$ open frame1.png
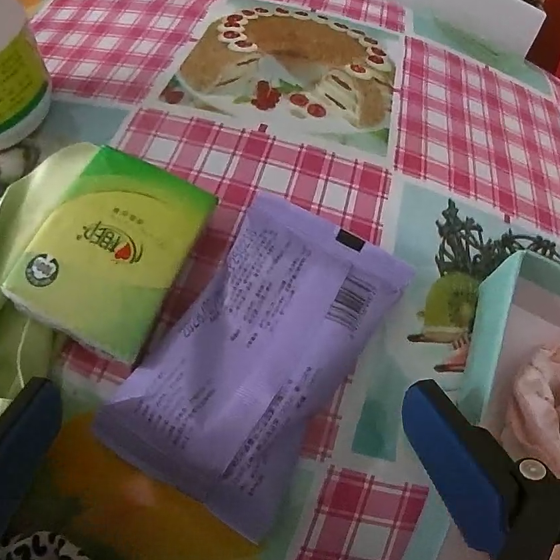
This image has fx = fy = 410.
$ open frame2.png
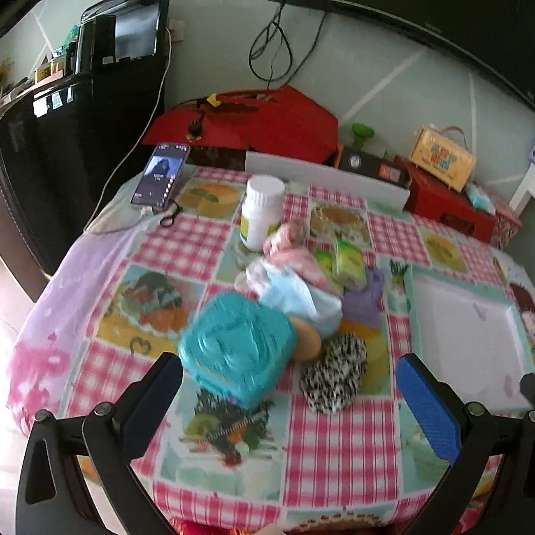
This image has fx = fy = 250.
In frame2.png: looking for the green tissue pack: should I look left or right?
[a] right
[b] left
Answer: [a] right
